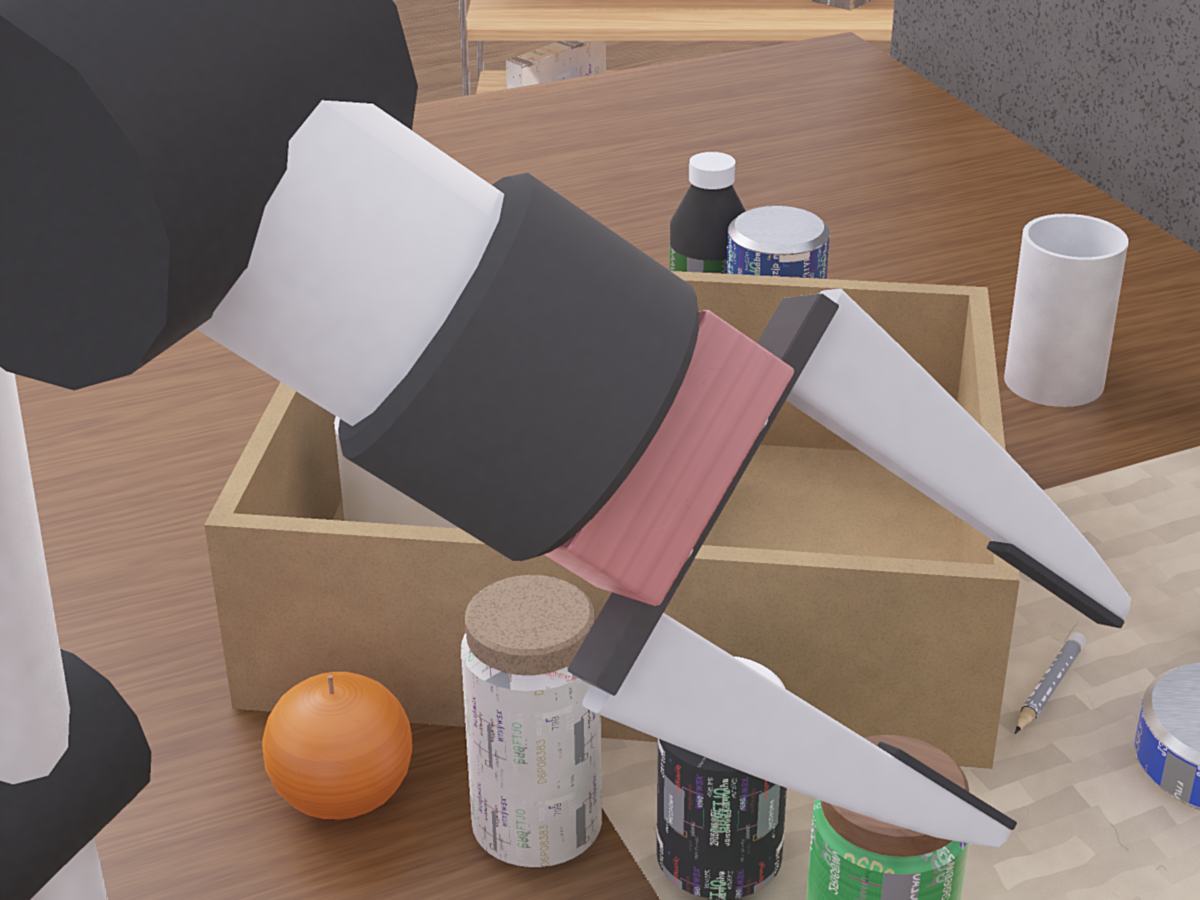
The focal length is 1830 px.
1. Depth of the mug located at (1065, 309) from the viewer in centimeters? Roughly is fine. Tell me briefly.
About 119 centimeters.
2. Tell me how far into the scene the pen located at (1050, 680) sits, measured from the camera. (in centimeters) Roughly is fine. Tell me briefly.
About 98 centimeters from the camera.
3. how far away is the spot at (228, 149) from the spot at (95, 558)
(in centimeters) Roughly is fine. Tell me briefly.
About 79 centimeters apart.
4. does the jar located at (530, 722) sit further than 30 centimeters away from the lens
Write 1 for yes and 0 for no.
1
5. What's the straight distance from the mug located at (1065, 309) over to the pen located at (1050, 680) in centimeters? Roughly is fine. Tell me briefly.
Straight line: 31 centimeters.
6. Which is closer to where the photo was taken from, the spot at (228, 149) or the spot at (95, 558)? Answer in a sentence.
The nearer one is the spot at (228, 149).
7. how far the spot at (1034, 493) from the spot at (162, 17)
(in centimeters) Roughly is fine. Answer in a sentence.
They're about 23 centimeters apart.
